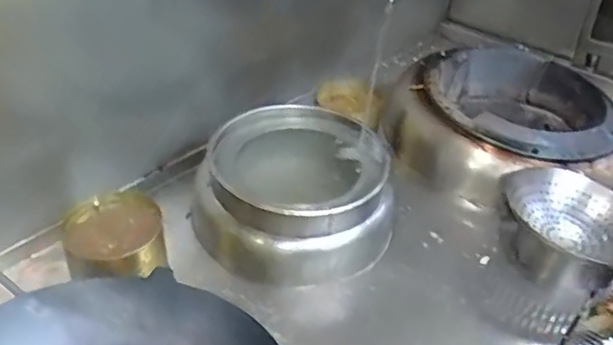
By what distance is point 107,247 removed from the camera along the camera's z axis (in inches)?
36.99

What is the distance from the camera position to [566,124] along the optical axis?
5.346ft

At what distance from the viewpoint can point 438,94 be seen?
140.7 cm

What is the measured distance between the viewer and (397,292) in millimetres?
1067

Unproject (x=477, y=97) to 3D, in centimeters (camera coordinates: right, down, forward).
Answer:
(47.3, -20.9, 164.1)

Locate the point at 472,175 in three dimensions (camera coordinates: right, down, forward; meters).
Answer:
(0.352, 0.007, 1.260)

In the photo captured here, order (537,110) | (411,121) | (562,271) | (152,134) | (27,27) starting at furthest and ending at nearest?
1. (537,110)
2. (411,121)
3. (152,134)
4. (562,271)
5. (27,27)

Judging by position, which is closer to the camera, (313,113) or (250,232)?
(250,232)

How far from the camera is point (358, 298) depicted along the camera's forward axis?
104.3 cm

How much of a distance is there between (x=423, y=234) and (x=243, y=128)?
413 millimetres

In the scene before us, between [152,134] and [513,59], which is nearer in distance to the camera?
[152,134]

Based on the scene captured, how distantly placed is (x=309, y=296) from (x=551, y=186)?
53.5 centimetres

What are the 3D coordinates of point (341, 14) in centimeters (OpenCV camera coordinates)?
(8.4, -37.6, 140.8)

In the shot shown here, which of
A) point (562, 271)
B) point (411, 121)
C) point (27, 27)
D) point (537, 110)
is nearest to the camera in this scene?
point (27, 27)

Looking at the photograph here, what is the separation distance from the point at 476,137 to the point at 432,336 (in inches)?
18.73

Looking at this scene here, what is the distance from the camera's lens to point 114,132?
3.856 feet

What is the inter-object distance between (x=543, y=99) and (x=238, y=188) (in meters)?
0.98

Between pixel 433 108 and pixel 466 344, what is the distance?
58.0 centimetres

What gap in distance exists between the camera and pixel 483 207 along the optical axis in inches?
51.06

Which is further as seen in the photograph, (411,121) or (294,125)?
(411,121)

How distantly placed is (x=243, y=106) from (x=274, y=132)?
0.44 metres

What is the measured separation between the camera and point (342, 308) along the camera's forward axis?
101.3 cm

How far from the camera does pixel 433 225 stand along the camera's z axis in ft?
3.97
